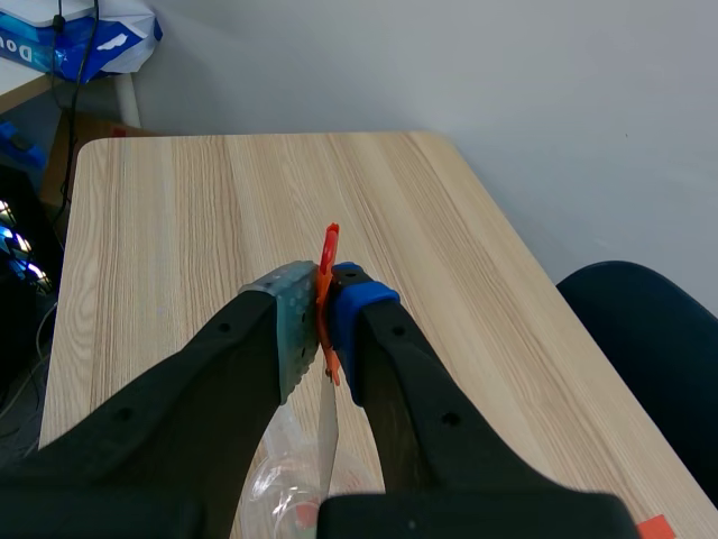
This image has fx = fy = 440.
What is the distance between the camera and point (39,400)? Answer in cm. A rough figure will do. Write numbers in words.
One hundred five centimetres.
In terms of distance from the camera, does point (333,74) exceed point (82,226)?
Yep.
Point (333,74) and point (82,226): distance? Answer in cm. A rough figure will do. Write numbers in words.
Forty-eight centimetres.
